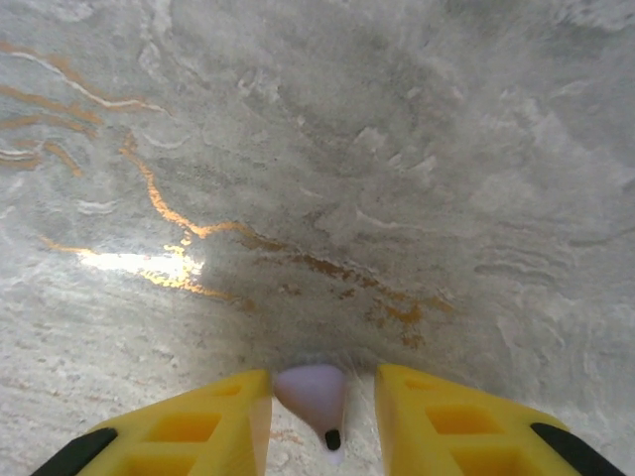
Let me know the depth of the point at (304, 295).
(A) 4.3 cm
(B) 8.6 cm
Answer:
(B)
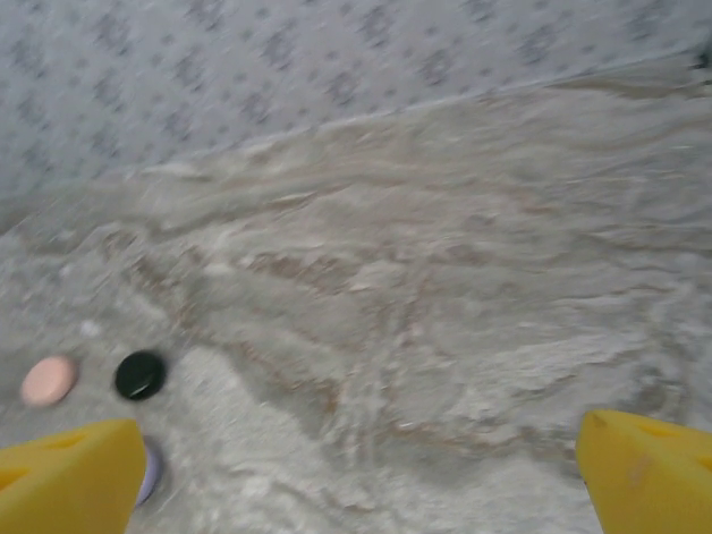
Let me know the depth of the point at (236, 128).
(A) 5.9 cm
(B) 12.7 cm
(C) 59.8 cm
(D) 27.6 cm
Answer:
(C)
